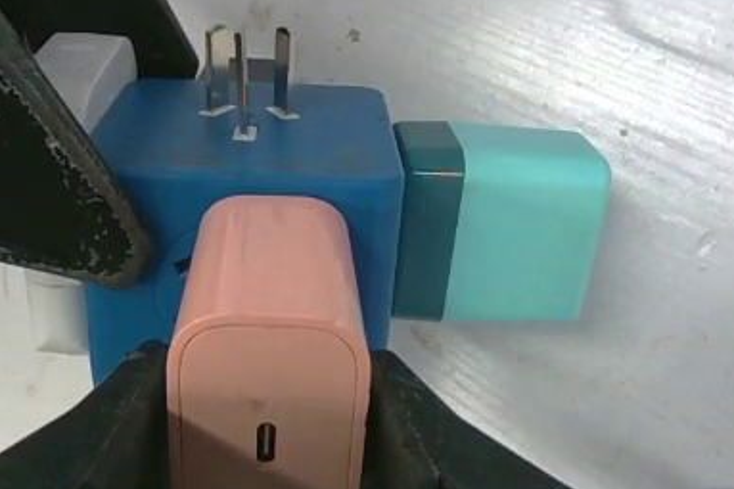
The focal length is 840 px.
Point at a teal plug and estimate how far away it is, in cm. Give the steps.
Pixel: (504, 209)
Opposite edges: (501, 321), (503, 127)
Apparent size = √((503 − 501)² + (321 − 127)²) = 194 px
True size ≈ 4.1 cm
Depth = focal length × true size / apparent size = 840 × 4.1 / 194 = 17.8 cm
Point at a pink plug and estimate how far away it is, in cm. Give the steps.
Pixel: (267, 349)
Opposite edges: (169, 375), (370, 375)
Apparent size = 370 − 169 = 201 px
True size ≈ 2.7 cm
Depth = focal length × true size / apparent size = 840 × 2.7 / 201 = 11.3 cm
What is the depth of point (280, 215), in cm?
13.7
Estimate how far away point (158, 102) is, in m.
0.17
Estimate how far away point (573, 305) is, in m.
0.18
